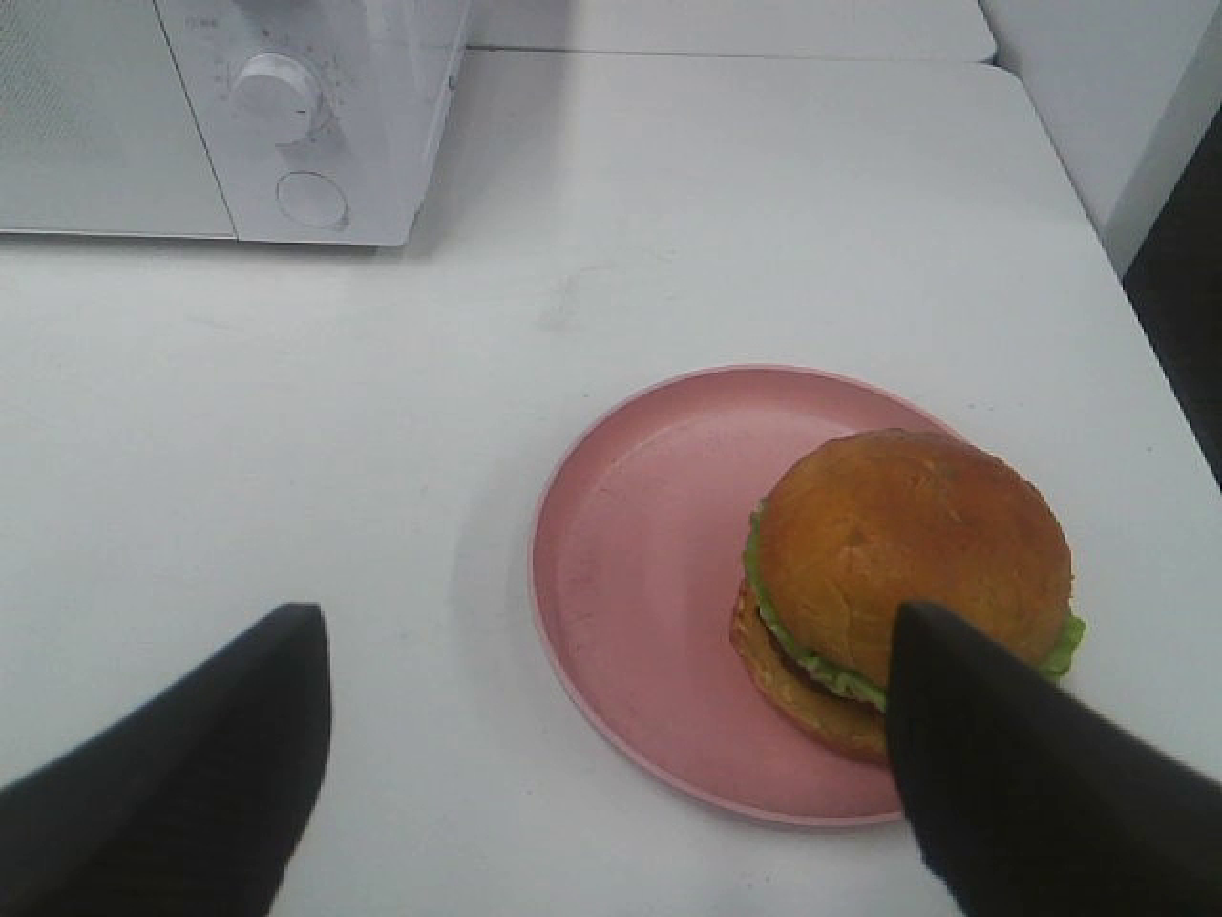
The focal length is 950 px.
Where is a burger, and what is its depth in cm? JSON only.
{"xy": [909, 562], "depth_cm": 29.7}
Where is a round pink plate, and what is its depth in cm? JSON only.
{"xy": [631, 575], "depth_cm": 40.3}
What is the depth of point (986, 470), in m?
0.317
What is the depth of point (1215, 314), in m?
0.599
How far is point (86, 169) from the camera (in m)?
0.491
